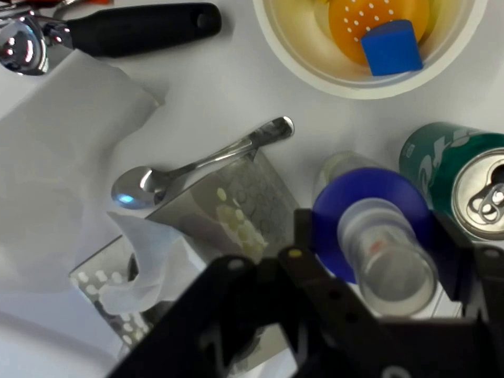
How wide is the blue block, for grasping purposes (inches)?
1.4
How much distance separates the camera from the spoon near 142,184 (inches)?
13.6
